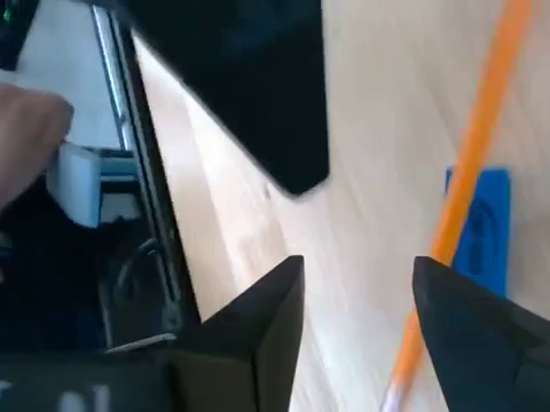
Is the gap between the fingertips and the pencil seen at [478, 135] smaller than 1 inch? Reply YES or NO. NO.
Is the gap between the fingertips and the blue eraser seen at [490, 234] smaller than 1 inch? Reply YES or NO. NO.
